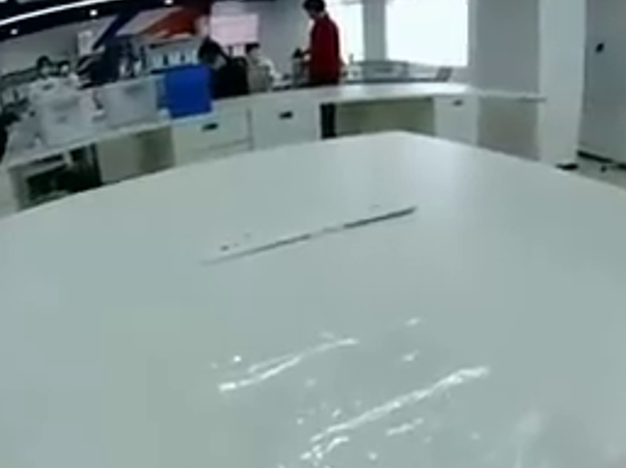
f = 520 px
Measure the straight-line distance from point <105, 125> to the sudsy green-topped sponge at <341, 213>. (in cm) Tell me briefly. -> I can't spot any sudsy green-topped sponge.
How far from the camera would you say the thin dark strip at <305, 237> is? (in cm) Tell me briefly. -> 63 centimeters or so.
